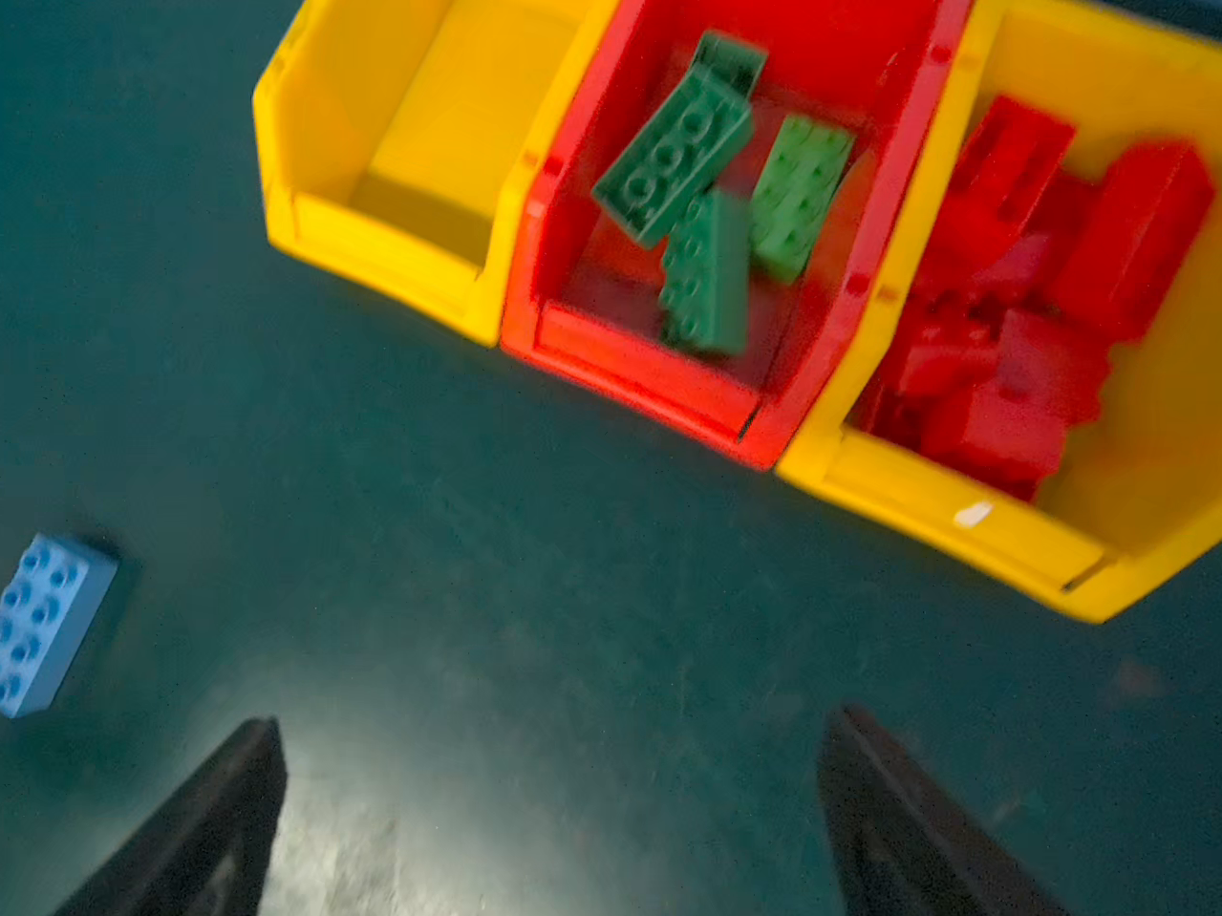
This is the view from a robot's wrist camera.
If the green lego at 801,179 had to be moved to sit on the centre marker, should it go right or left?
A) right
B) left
B
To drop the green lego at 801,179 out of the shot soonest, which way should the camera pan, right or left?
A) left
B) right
A
